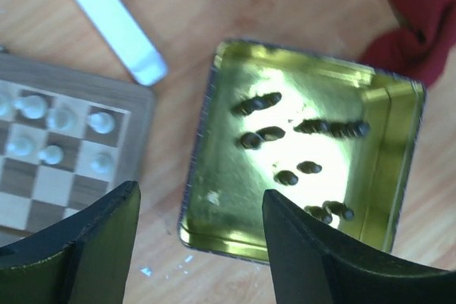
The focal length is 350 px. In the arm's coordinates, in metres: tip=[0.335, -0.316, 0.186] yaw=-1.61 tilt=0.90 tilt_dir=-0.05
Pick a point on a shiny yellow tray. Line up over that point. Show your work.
Shiny yellow tray: at (399, 153)
Spot straight below the gripper: (198, 171)
Gap right in the image ≈ 0.169 m
Gap up in the image ≈ 0.021 m
Image right, in the arm's axes = (cos(yaw), sin(yaw)) = (cos(-1.61), sin(-1.61)) = (-0.039, -0.999)
Image up, in the arm's axes = (-sin(yaw), cos(yaw)) = (0.999, -0.039)
Move = gap right · image right + gap up · image up = 0.169 · (-0.039, -0.999) + 0.021 · (0.999, -0.039) = (0.014, -0.170) m
Goal = tip + move = (0.335, -0.316) + (0.014, -0.170) = (0.349, -0.486) m
Distance to move = √(0.014² + (-0.170)²) = 0.171 m
Lined up before moving (within 0.02 m)? 0.171 ≥ 0.02, so no
